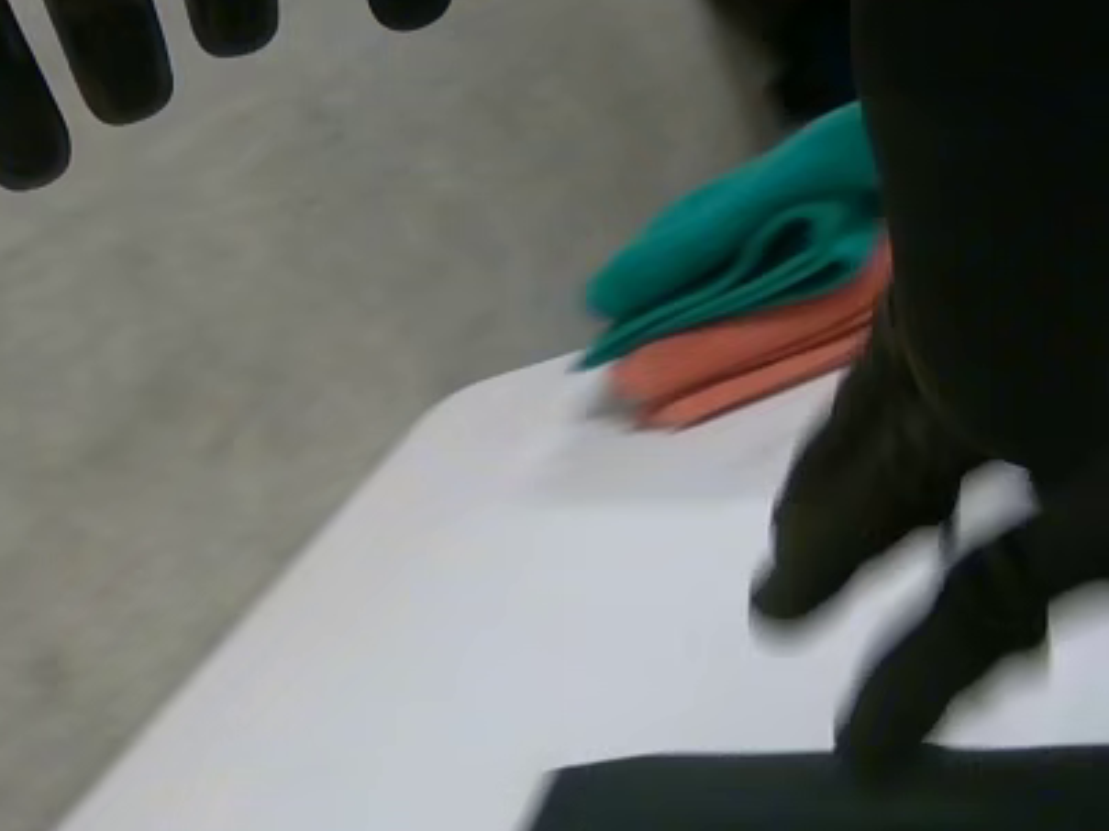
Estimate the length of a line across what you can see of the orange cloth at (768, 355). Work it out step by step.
Physical size ~ 4.5 cm
Opposite edges: (750, 315), (783, 388)
Size in pixels = sqrt((783 - 750)**2 + (388 - 315)**2) = 80 px
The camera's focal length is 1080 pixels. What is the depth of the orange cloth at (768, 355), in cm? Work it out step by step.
Distance from the camera = focal length * physical size / size in pixels = 1080 * 4.5 / 80 = 60.8 cm
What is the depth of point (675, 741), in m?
0.409
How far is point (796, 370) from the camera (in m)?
0.603
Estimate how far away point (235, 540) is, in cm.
78.9
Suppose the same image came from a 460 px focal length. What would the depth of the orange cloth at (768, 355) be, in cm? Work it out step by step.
Distance from the camera = focal length * physical size / size in pixels = 460 * 4.5 / 80 = 25.9 cm
